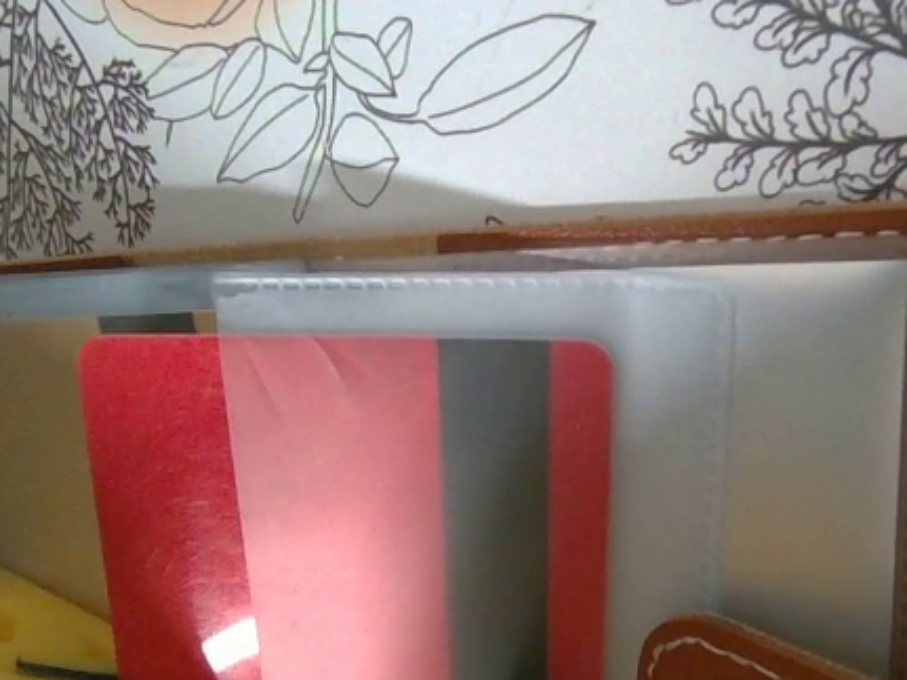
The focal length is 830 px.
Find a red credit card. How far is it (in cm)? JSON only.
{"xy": [352, 529], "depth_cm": 8.8}
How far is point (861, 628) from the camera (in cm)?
7.6
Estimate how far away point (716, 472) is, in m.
0.079
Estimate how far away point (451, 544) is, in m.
0.087
